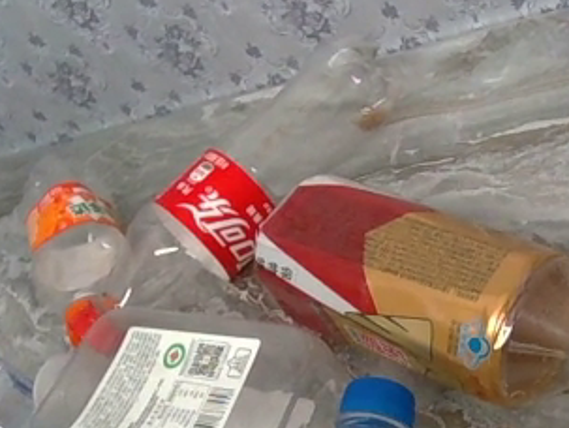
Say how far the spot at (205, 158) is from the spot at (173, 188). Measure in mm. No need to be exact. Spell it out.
twenty-five millimetres
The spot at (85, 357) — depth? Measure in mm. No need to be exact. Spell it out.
three hundred sixty-nine millimetres
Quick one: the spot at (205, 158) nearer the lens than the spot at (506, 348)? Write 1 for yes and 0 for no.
0
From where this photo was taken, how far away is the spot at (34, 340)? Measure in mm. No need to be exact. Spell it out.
four hundred ninety-two millimetres
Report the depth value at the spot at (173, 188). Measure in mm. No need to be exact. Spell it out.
four hundred sixteen millimetres
